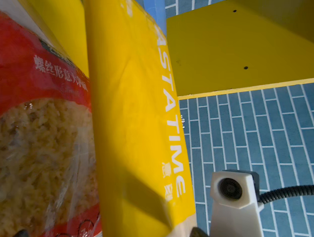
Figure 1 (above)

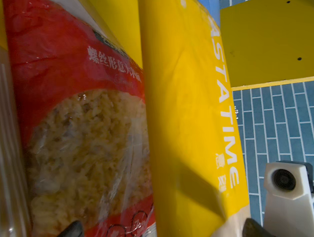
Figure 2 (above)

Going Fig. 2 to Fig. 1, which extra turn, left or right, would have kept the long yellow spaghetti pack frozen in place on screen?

Left

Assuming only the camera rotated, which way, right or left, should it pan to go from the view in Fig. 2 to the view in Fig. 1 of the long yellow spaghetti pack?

Right

